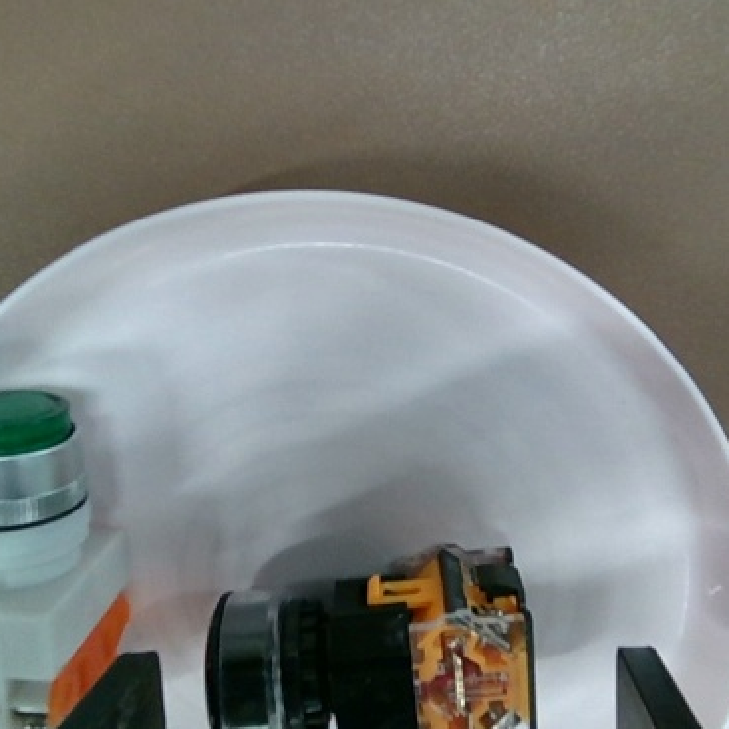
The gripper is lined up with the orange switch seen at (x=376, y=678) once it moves 0.1in left and 0.0in down.
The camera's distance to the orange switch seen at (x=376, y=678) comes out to 6.2in.
